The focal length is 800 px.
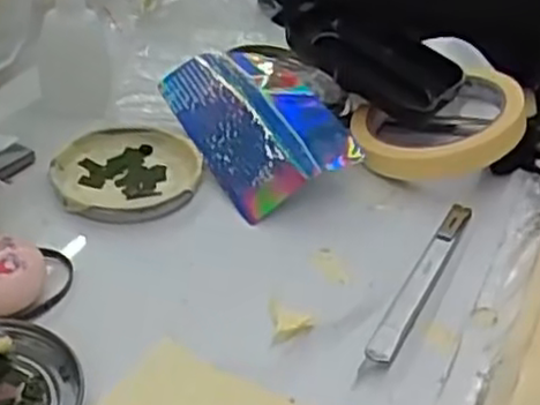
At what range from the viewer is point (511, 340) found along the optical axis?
0.357 m

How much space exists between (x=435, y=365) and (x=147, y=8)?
0.381 m

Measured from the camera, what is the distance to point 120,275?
379 mm

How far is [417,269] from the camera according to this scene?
39.2 centimetres

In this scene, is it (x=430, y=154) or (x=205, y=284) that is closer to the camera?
(x=205, y=284)

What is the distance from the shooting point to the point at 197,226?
16.29 inches

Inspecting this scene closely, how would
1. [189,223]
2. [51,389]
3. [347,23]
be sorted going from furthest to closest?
[347,23], [189,223], [51,389]

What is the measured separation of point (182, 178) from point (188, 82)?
0.237 feet

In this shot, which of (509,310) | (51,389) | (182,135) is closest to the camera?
(51,389)

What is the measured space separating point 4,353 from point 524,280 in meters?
0.240

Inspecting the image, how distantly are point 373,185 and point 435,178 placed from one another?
3.5 cm

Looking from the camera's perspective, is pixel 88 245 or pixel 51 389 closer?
pixel 51 389

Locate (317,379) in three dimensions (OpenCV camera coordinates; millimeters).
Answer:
(20, 73, 335)

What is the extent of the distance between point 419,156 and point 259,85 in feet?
0.346

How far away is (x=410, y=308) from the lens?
36.7cm

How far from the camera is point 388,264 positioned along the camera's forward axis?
0.398 meters

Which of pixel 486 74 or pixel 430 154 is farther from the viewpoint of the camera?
pixel 486 74

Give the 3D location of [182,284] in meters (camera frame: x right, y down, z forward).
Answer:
(-0.041, 0.039, 0.381)

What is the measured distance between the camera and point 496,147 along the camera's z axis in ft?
1.424

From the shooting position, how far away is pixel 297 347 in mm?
349

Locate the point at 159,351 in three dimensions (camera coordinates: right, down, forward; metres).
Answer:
(-0.047, 0.063, 0.343)

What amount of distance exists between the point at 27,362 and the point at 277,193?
6.03 inches

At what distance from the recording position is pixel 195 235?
0.408m
